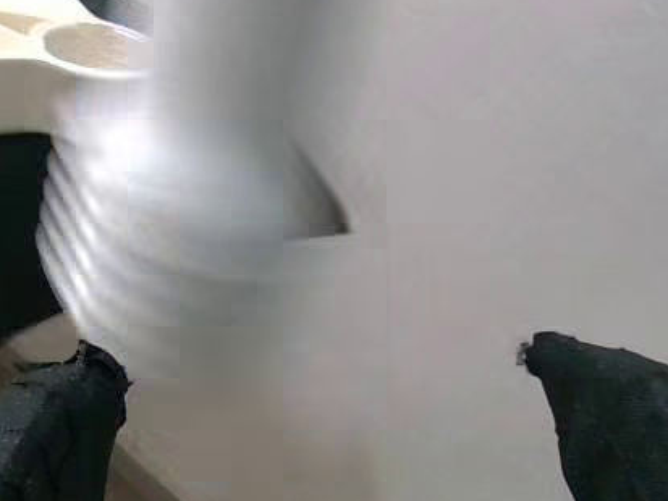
[request] Tell me which of the spot at pixel (445, 28) and the spot at pixel (594, 367) is more distant from the lens.
[reply] spot at pixel (445, 28)
[request] How far is the spot at pixel (507, 0) from me, looking through this camera, in m?
[reply] 0.415
[request] In this image, which is closer: the spot at pixel (576, 387) or the spot at pixel (28, 498)?
[reply] spot at pixel (28, 498)
[request] Can you tell how far the spot at pixel (604, 79) is from the camera, in m?
[reply] 0.404
